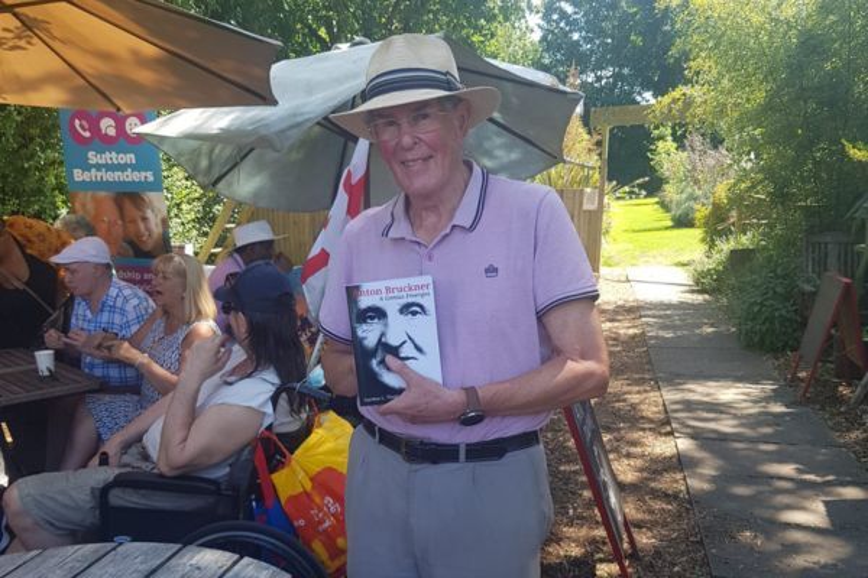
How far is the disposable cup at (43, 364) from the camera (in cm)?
357.4
